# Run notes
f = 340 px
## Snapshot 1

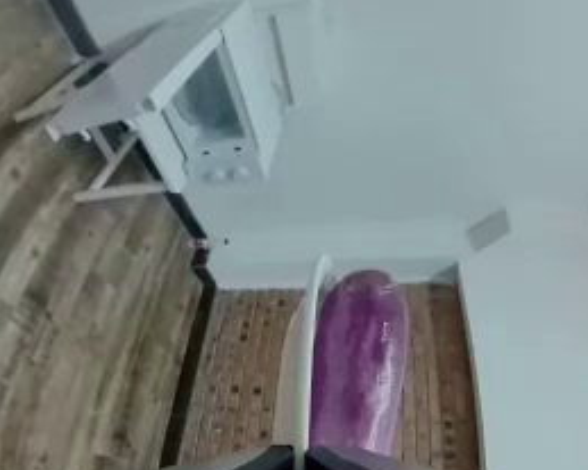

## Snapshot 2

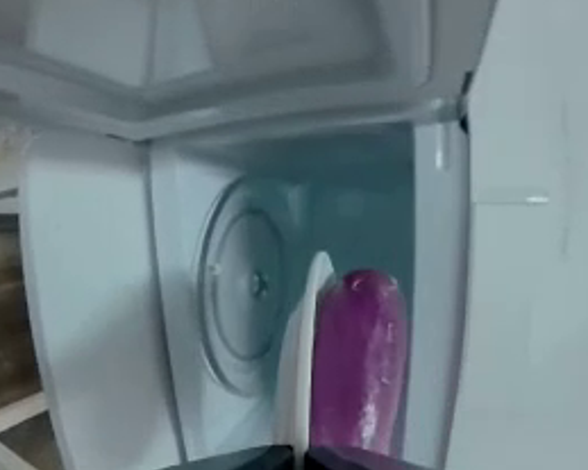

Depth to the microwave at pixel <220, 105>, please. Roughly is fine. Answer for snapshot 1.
The microwave at pixel <220, 105> sits about 42 inches away.
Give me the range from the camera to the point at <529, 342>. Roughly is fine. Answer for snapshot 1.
Depth: 50 inches.
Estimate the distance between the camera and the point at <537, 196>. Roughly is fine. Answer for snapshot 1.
Its depth is about 55 inches.
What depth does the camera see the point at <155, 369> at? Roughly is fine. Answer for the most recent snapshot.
Maybe 11 inches.
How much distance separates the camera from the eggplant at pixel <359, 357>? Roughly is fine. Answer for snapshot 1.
The depth is 5 inches.
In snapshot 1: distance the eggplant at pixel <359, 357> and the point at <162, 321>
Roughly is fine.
My estimate is 63 inches.
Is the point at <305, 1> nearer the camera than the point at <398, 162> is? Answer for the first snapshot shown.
yes
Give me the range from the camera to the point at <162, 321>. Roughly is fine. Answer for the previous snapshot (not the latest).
61 inches or so.
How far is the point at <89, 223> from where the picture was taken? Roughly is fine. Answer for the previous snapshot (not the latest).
45 inches.
